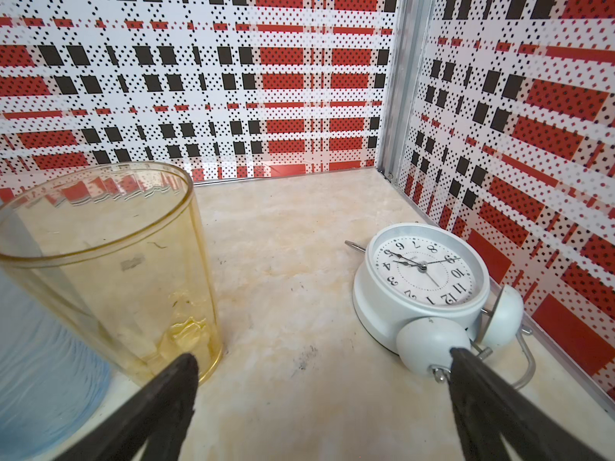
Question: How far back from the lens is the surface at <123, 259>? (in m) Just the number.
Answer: 0.115

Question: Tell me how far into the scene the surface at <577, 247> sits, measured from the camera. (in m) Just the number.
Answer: 0.242

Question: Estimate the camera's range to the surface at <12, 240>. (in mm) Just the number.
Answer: 120

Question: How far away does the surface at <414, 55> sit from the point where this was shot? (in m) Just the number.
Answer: 0.415

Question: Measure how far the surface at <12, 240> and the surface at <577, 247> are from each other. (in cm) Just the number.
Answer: 41.5

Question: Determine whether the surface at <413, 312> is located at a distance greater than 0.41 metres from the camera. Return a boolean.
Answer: false

